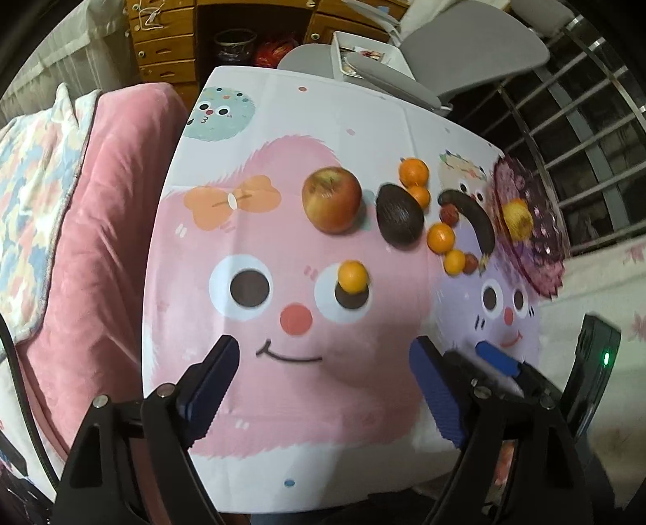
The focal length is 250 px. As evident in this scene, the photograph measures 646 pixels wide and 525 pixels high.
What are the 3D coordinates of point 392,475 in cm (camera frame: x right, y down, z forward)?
(9.3, 28.0, 23.9)

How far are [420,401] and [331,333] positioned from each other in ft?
0.506

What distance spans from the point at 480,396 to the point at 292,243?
23.7cm

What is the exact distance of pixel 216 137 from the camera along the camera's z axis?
0.281m

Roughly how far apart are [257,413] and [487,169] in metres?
0.581

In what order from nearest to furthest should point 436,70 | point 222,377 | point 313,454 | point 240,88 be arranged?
point 222,377 < point 313,454 < point 240,88 < point 436,70

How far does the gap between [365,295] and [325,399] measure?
0.409 feet

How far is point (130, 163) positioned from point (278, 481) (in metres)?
0.593

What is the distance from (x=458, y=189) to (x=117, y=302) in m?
0.654

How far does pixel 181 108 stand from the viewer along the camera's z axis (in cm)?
50.2

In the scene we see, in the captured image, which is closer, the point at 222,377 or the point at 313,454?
the point at 222,377

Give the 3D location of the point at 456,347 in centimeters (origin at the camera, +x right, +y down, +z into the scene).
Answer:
(18.7, 11.7, 30.4)

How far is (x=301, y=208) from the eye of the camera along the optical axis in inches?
11.37

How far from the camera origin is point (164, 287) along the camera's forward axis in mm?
227

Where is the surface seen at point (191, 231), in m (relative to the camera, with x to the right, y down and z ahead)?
(-0.143, -0.035, 0.248)

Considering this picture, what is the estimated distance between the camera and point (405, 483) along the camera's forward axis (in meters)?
0.239

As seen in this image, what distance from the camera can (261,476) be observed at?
0.203 metres

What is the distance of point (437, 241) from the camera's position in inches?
11.98

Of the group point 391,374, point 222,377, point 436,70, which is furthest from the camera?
point 436,70

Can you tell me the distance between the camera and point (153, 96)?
1.325 feet

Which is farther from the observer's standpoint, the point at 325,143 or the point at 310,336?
the point at 325,143

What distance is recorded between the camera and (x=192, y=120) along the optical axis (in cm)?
27.6

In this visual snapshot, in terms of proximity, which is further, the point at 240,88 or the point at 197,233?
the point at 240,88
